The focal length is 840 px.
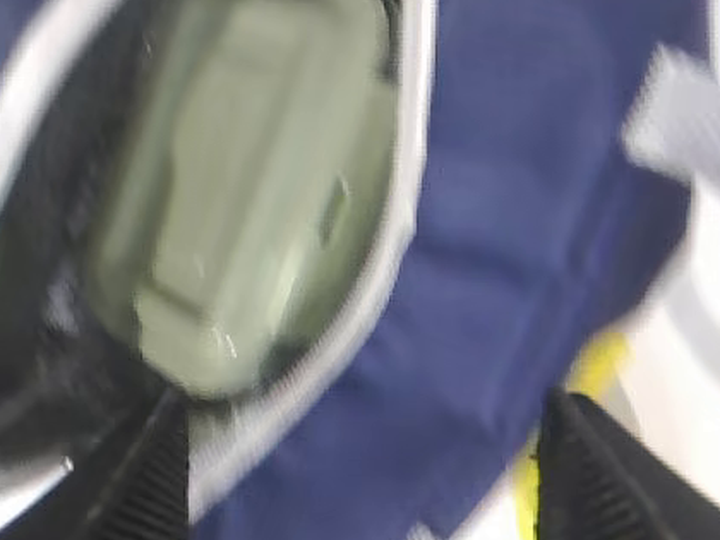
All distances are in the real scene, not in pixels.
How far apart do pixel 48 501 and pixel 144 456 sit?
0.013 meters

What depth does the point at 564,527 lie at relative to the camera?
0.348 feet

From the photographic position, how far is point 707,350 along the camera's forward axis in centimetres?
23.0

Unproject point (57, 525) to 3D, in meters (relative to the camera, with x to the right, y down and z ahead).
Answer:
(-0.030, 0.025, 0.084)

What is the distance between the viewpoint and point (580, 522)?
10.0 cm

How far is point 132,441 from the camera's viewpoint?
0.331 ft

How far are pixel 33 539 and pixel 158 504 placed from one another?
0.024 m

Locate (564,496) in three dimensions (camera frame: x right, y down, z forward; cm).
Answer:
(2.6, 2.8, 10.5)

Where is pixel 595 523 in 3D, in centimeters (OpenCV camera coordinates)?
(2.7, 2.9, 9.5)

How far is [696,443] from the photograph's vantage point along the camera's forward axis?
0.756ft

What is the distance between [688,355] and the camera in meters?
0.232

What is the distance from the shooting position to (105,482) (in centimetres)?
9.2

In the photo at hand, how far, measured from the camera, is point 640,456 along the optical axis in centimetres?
9.7

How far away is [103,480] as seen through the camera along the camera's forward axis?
0.303ft
